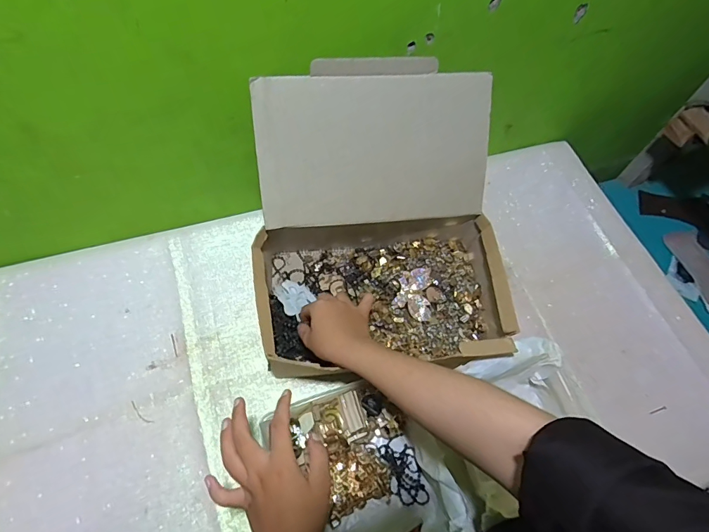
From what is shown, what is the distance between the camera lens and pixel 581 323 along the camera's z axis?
2.126ft

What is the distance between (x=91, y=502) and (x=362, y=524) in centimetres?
32.9

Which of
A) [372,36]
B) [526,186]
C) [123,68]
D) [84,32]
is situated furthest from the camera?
[526,186]

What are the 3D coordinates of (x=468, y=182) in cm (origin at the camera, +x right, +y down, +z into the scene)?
(16.1, -11.8, 57.9)

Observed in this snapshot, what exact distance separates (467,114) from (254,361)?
0.451 m

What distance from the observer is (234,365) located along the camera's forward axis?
0.585 metres

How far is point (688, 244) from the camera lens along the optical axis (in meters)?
0.878

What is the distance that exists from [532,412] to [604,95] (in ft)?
2.394

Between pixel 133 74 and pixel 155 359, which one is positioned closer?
pixel 133 74

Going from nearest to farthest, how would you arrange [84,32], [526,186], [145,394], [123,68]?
[84,32] < [123,68] < [145,394] < [526,186]

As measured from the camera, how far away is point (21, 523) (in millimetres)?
482

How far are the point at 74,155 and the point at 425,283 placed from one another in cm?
49.9

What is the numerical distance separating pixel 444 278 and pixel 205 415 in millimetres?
395

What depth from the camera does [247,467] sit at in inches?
15.05

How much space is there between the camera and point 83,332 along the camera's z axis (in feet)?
1.939

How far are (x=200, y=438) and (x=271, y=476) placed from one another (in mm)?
210

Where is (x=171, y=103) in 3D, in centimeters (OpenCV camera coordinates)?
(-21.6, -19.3, 48.4)

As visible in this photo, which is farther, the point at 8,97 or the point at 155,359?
the point at 155,359

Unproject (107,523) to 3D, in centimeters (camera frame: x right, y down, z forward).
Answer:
(-29.4, 30.6, 48.7)

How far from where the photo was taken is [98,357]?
576mm

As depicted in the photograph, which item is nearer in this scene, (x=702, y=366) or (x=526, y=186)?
(x=702, y=366)

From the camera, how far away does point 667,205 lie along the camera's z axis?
921 mm

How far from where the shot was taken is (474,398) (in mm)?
367
